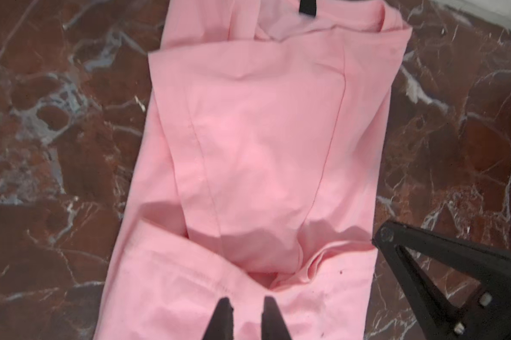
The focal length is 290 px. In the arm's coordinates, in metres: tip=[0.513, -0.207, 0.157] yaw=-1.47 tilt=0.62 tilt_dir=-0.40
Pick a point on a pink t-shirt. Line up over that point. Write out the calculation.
Pink t-shirt: pixel (249, 218)
Where the gripper would land: (186, 232)
Gap right in the image ~ 0.054 m
Gap up in the image ~ 0.008 m
Image right, in the arm's axes = (cos(yaw), sin(yaw)) = (cos(-1.47), sin(-1.47)) = (0.101, -0.995)
Image up, in the arm's axes = (-sin(yaw), cos(yaw)) = (0.995, 0.101)
Move = gap right * image right + gap up * image up = 0.054 * (0.101, -0.995) + 0.008 * (0.995, 0.101) = (0.013, -0.053) m
New position = tip + move = (0.513, -0.207) + (0.013, -0.053) = (0.526, -0.260) m
Length of the move = sqrt(0.013**2 + (-0.053)**2) = 0.055 m
Lined up to begin with (within 0.02 m)? 0.055 >= 0.02, so no
